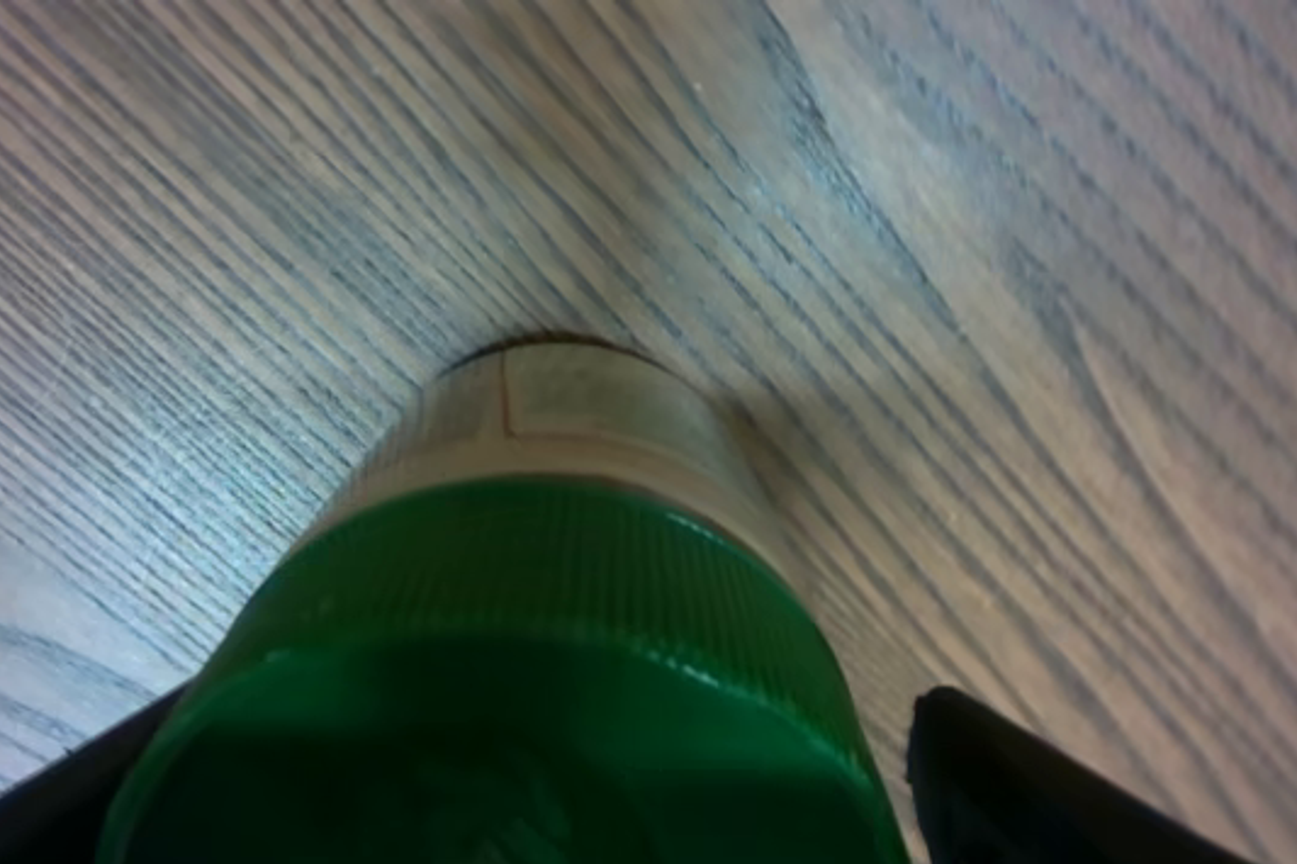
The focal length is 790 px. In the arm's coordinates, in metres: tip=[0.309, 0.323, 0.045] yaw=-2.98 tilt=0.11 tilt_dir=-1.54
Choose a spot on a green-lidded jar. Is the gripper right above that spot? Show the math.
Green-lidded jar: at (517, 689)
Spot straight below the gripper: (591, 539)
Error right in the image ≈ -0.006 m
Error up in the image ≈ 0.026 m (measured parallel to the ground, though from here the point appears below the landing spot)
Image right, in the arm's axes = (cos(yaw), sin(yaw)) = (cos(-2.98), sin(-2.98)) = (-0.987, -0.161)
Image up, in the arm's axes = (-sin(yaw), cos(yaw)) = (0.161, -0.987)
Move = error right * image right + error up * image up = -0.006 * (-0.987, -0.161) + 0.026 * (0.161, -0.987) = (0.010, -0.025) m
Goal = tip + move = (0.309, 0.323) + (0.010, -0.025) = (0.319, 0.298) m
Length of the move = sqrt(0.010^2 + (-0.025)^2) = 0.027 m
Lined up (within 0.02 m)? 0.027 >= 0.02, so no
